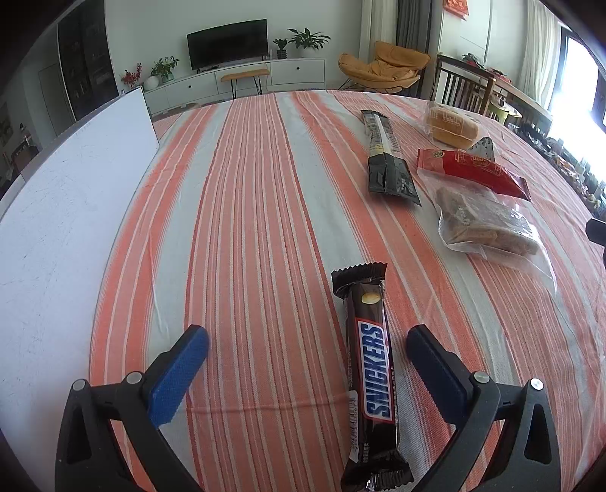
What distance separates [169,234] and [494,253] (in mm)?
247

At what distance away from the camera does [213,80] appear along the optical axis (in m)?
1.777

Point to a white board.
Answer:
(69,211)

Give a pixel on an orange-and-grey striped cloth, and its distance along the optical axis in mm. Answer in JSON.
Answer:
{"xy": [264, 197], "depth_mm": 175}

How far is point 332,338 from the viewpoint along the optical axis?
0.111 m

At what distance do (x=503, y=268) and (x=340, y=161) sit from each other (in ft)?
0.568

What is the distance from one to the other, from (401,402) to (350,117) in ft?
1.104

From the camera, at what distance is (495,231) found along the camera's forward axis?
12.5 centimetres

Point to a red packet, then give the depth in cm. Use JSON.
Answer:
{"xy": [474, 172], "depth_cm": 17.2}

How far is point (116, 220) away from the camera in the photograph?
156 millimetres

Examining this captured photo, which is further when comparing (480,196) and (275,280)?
(480,196)

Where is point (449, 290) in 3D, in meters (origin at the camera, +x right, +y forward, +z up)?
(0.089, 0.125, -0.019)

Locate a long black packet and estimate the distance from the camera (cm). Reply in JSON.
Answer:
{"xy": [387, 159], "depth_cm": 18.5}

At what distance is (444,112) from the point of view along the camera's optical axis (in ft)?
0.698

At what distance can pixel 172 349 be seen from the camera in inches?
3.16

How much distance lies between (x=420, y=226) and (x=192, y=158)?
0.241 metres

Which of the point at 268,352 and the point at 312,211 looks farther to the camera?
the point at 312,211

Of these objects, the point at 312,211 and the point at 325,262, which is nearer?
the point at 325,262

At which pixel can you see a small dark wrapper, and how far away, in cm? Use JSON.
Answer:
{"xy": [483, 147], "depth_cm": 17.7}

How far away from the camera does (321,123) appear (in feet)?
0.867

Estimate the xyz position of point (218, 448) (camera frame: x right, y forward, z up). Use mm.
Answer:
(-41, 76, -88)

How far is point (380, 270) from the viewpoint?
11.4cm
